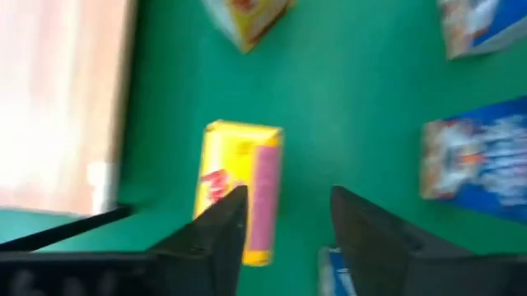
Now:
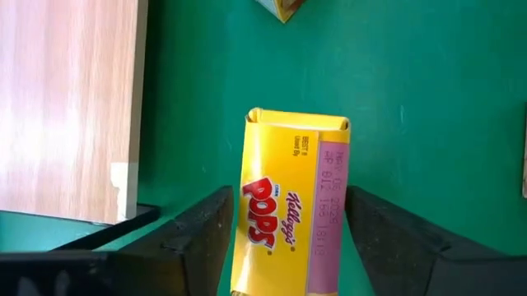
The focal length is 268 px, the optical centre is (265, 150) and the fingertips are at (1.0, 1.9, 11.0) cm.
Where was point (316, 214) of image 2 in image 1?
[255, 195]
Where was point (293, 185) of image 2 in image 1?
[238, 175]
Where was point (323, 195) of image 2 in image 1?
[260, 182]
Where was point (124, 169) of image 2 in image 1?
[102, 169]
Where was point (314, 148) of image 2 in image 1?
[253, 150]
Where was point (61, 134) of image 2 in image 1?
[47, 136]
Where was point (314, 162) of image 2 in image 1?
[254, 159]
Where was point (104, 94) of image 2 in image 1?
[88, 103]
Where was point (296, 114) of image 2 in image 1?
[246, 126]
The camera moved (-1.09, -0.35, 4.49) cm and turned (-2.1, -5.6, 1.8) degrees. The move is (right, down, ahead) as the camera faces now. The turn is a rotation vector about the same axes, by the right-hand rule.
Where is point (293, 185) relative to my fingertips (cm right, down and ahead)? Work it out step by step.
Match in image 1: (238, 175)
Lens distortion: small
With the camera's turn undone = (238, 175) rotated by (2.1, 5.6, -1.8) degrees = (265, 165)
Disparity in x = 265 - 293 = -28 px
Pixels from centre = 265 - 265 = 0 px
Depth = (focal length × move right - pixels from centre × move ahead) / disparity = (268 × (-1.09) - 0 × 4.49) / (-28) = (-292.12 - 0) / (-28) = -292.12 / (-28) = 10.4 cm
Right of the camera = (x - centre x) × depth / focal length = (293 - 265) × 10.4 / 268 = 1.1 cm
Down from the camera = (y - centre y) × depth / focal length = (185 - 150) × 10.4 / 268 = 1.4 cm
From the fingertips = (right, down, depth) - fingertips = (1.1, 1.4, 10.4) - (1.0, 1.9, 11.0) = (0.1, -0.5, -0.6) cm
Between the fingers? yes
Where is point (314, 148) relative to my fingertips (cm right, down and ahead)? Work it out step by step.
Match in image 1: (253, 150)
Lens distortion: small
With the camera's turn undone = (253, 150) rotated by (2.1, 5.6, -1.8) degrees = (279, 140)
Disparity in x = 279 - 314 = -35 px
Pixels from centre = 279 - 265 = 14 px
Depth = (focal length × move right - pixels from centre × move ahead) / disparity = (268 × (-1.09) - 14 × 4.49) / (-35) = (-292.12 - 62.86) / (-35) = -354.98 / (-35) = 10.1 cm
Right of the camera = (x - centre x) × depth / focal length = (314 - 265) × 10.1 / 268 = 1.8 cm
Down from the camera = (y - centre y) × depth / focal length = (148 - 150) × 10.1 / 268 = -0.1 cm
From the fingertips = (right, down, depth) - fingertips = (1.8, -0.1, 10.1) - (1.0, 1.9, 11.0) = (0.8, -2.0, -0.9) cm
Between the fingers? no
